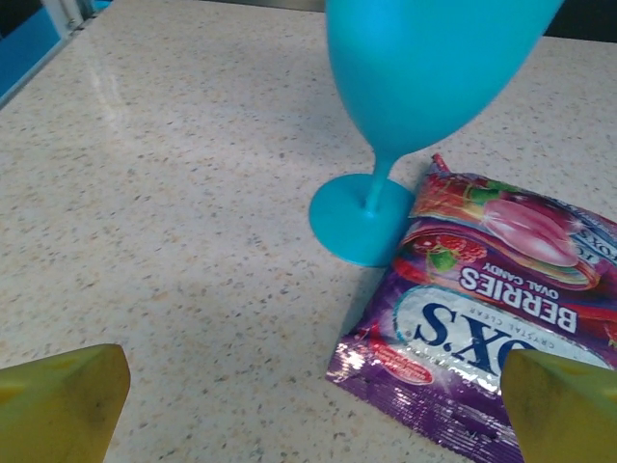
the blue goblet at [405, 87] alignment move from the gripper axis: Right 3 centimetres and up 6 centimetres
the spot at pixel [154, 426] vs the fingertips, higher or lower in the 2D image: Lower
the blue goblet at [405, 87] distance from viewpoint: 13 centimetres
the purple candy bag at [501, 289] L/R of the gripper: Right
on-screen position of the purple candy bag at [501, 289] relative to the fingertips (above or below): Above
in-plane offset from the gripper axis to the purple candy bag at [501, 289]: Right 9 centimetres and down 3 centimetres
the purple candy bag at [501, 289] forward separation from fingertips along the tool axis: 8 centimetres
